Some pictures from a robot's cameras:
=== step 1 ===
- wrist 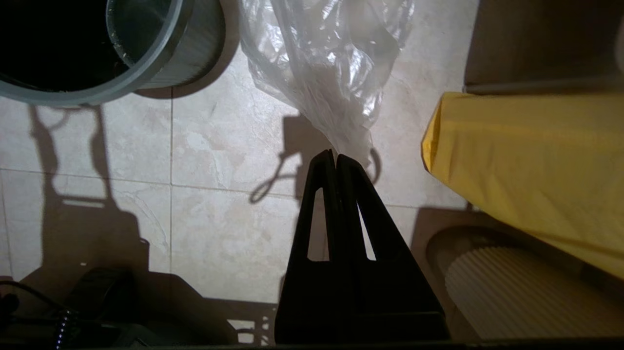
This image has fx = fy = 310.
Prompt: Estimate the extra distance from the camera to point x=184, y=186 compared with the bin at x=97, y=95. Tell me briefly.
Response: About 29.9 centimetres.

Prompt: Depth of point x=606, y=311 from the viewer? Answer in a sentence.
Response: The depth is 37.7 centimetres.

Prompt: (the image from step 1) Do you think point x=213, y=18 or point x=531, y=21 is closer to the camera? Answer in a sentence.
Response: Point x=213, y=18 sits closer.

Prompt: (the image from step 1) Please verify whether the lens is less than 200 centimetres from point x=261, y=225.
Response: Yes

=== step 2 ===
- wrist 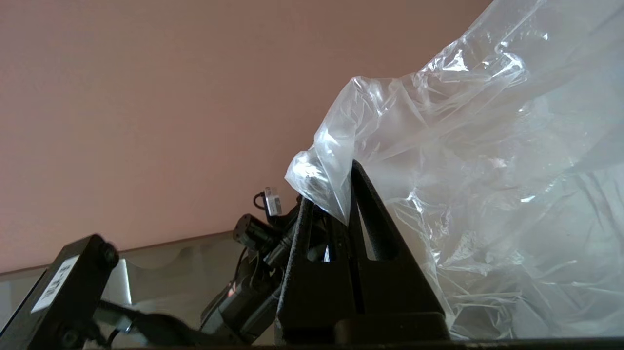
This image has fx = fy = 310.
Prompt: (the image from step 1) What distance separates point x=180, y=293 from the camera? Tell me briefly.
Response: Approximately 64.3 centimetres.

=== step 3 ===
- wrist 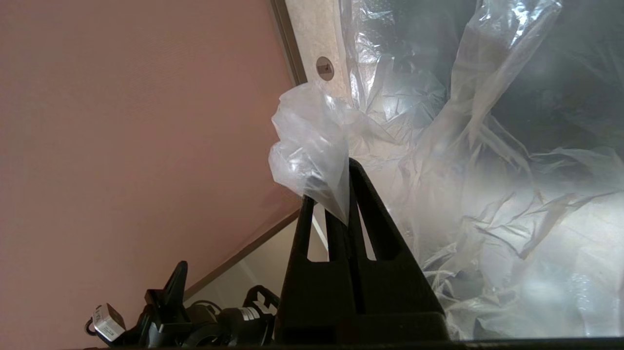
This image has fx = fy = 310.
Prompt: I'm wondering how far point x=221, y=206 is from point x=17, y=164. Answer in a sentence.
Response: My estimate is 38.4 centimetres.

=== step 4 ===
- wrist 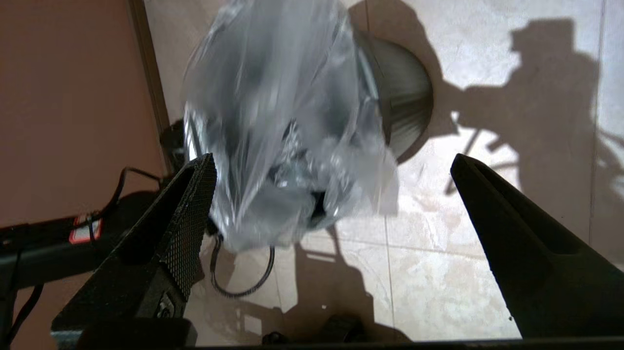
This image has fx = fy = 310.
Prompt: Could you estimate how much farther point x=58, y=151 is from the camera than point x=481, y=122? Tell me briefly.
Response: 20.7 centimetres farther.

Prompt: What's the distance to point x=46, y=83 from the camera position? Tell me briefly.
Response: Looks like 66.2 centimetres.

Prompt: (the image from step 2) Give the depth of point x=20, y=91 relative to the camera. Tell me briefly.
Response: About 56.2 centimetres from the camera.

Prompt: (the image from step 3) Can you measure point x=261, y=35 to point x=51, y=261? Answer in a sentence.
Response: The distance is about 63.7 centimetres.

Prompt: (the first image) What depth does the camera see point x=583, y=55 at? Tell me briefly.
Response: About 54.3 centimetres from the camera.

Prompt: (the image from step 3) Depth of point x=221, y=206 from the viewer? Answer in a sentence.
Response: That's 78.1 centimetres.

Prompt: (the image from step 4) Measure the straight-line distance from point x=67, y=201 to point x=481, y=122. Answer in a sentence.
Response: They're about 84.7 centimetres apart.

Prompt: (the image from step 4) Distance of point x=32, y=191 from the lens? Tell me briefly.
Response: Roughly 64.7 centimetres.

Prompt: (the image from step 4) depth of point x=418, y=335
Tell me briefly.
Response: 63.3 centimetres, roughly.

